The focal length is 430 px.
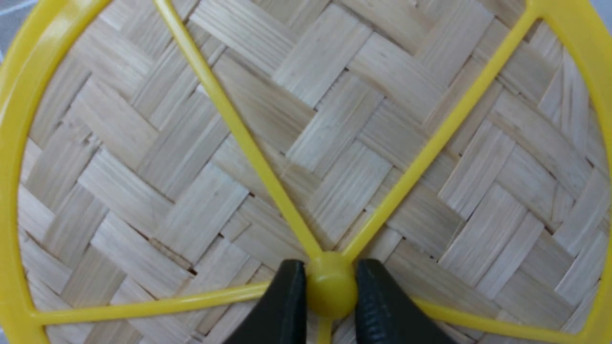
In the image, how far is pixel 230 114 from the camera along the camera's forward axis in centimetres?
11.5

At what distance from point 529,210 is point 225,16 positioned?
0.323ft

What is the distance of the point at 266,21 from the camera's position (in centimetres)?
11.2

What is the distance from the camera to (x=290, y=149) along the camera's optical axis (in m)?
0.12

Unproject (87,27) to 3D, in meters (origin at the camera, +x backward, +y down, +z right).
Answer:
(-0.114, -0.040, -0.060)

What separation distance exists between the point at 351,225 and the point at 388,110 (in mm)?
33

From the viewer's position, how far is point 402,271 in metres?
0.12

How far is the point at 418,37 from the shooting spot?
11.4 cm

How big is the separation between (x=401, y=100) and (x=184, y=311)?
0.08m

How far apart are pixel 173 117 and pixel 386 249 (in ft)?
0.22

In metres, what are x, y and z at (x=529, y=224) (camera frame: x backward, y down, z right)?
(-0.124, 0.013, 0.061)

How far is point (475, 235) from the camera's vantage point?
12.2cm

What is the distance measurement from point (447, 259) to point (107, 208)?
0.311ft

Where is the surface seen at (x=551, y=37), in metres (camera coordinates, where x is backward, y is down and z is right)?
(-0.119, -0.039, 0.064)

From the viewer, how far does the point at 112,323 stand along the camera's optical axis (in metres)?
0.12

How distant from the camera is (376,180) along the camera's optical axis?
118 mm

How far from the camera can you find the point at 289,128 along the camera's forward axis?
0.12 meters

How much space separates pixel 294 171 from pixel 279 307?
40 mm
